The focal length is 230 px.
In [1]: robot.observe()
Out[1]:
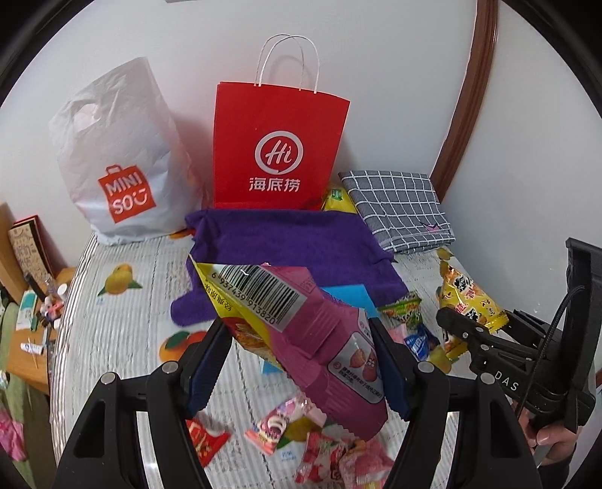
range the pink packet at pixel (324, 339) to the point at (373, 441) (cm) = 22.1
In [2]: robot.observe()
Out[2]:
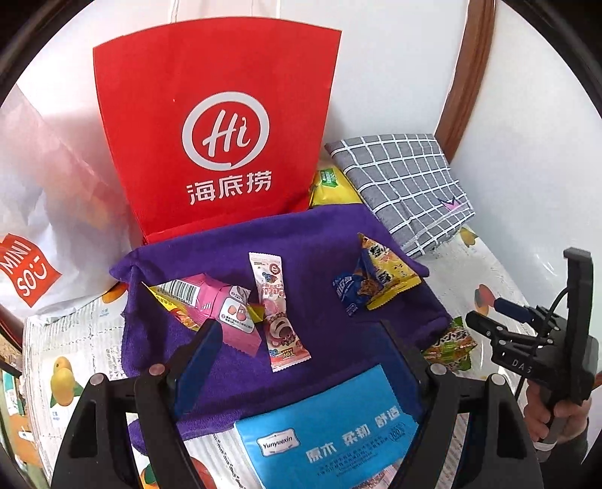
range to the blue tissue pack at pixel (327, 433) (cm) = 12.9
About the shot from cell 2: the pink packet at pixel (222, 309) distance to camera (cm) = 16.8
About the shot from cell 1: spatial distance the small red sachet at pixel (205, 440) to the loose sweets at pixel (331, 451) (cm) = 13.2
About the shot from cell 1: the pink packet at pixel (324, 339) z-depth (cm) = 8.4
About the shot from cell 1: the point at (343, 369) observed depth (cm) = 8.1
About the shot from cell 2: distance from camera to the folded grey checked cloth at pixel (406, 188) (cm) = 37.1
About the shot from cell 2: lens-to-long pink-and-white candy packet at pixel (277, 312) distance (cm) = 22.0
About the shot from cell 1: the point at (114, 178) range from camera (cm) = 26.2
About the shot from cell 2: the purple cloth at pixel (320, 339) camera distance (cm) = 23.2
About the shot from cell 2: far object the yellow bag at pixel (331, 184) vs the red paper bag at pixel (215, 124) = yellow bag
